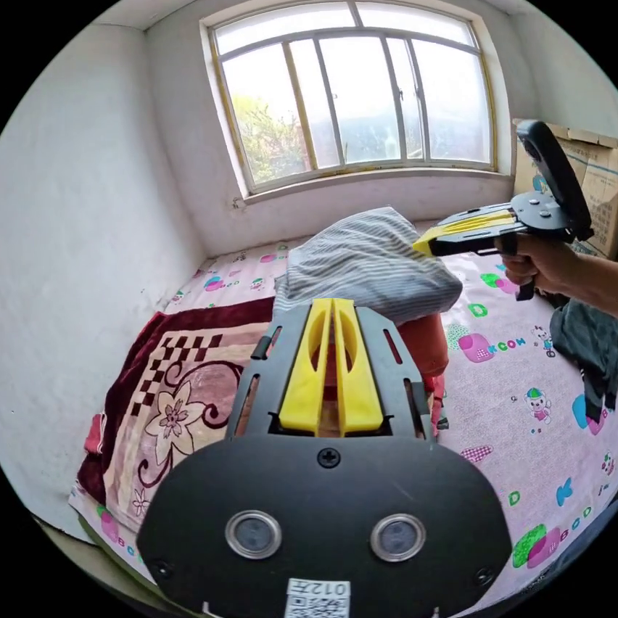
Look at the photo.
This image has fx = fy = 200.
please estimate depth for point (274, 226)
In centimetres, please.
About 179 centimetres from the camera.

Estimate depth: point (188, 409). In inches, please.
30 inches.

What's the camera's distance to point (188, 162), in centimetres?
Estimated at 137 centimetres.

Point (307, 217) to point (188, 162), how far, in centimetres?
122 centimetres or so.

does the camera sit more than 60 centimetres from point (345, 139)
yes

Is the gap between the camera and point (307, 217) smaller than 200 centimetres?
yes

